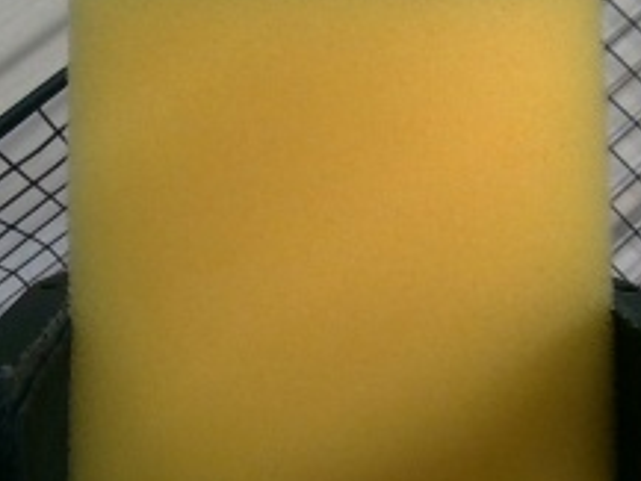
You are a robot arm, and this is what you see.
> Tell me how far into the scene the spot at pixel <152, 243> sits, measured from the camera. Round it. Tell me briefly.
Roughly 3 inches.
> Is the spot at pixel <16, 113> less than 3 inches from the camera?
No.
> Give me the range from the camera to the spot at pixel <400, 385>. Round it. Tell me briefly.
Roughly 3 inches from the viewpoint.
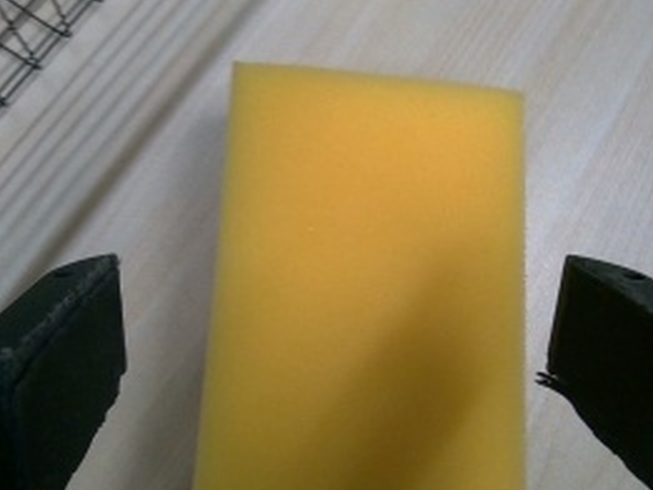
> Tell me how far into the scene the spot at pixel <148, 56> sits, measured from the camera. Round it. Tell me briefly.
Roughly 6 inches.
> Is the spot at pixel <554, 181> less than 10 inches from the camera?
Yes.
> Give me the range from the camera to the spot at pixel <268, 118>. Round it. Tell me briefly.
Roughly 5 inches from the viewpoint.
